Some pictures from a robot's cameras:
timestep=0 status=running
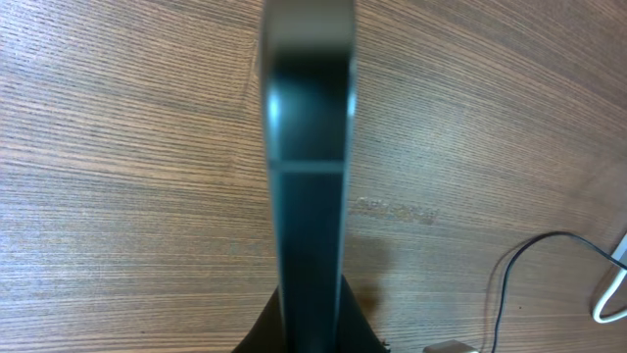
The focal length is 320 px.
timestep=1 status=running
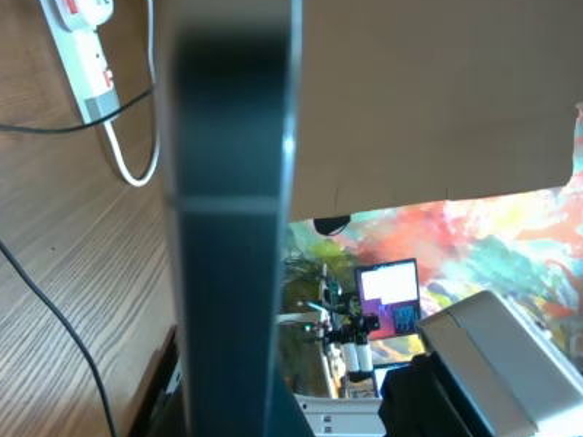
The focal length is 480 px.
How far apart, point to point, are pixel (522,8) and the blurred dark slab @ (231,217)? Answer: 920 millimeters
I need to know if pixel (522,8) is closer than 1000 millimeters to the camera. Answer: yes
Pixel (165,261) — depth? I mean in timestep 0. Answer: 219 millimeters
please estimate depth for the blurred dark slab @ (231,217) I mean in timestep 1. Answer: 43 millimeters
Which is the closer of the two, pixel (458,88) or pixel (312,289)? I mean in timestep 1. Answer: pixel (458,88)
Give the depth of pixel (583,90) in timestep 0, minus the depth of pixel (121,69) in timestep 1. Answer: -311 millimeters
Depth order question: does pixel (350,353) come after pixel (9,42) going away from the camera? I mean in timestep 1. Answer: yes
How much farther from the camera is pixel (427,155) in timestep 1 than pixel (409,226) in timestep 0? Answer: 635 millimeters
